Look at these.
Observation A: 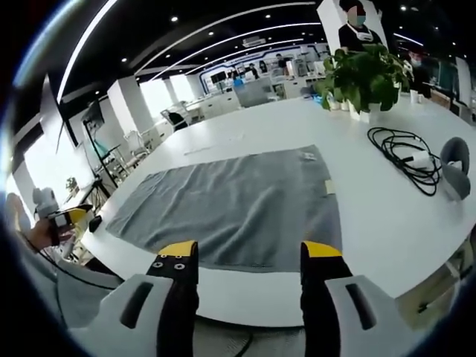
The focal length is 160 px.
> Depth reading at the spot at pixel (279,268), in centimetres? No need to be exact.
19 centimetres
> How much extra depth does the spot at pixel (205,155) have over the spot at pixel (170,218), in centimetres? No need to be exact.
26 centimetres
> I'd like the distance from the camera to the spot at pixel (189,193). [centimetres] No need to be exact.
41 centimetres
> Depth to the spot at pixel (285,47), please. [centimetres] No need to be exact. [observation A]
497 centimetres
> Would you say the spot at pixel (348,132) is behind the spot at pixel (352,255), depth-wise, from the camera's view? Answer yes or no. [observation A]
yes
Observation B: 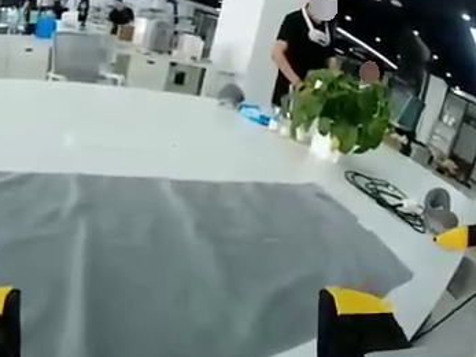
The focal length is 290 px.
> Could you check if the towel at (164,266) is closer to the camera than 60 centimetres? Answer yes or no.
yes
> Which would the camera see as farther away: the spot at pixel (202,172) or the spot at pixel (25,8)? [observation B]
the spot at pixel (25,8)
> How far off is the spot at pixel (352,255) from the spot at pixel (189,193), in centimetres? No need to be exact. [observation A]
40 centimetres
